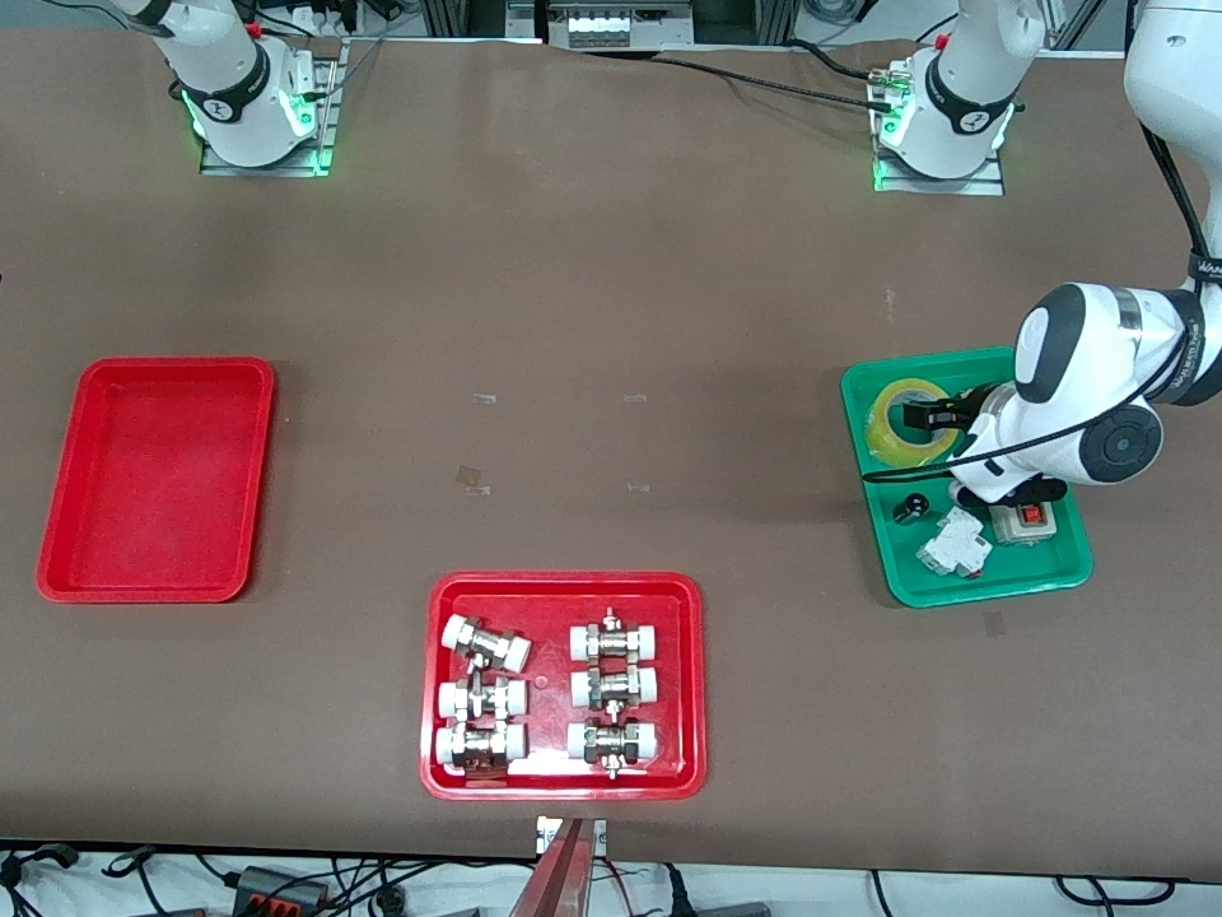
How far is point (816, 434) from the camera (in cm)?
112.9
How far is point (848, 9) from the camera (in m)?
2.245
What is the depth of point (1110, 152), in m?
1.279
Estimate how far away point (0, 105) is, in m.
1.299
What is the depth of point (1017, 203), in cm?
124.5
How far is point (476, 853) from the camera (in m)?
0.961
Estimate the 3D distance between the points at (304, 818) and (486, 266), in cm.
76.5
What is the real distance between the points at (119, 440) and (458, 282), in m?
0.510
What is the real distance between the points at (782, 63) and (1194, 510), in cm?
89.0
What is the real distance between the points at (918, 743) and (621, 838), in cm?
37.3
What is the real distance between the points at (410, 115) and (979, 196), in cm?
88.3
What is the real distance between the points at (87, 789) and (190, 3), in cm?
96.6
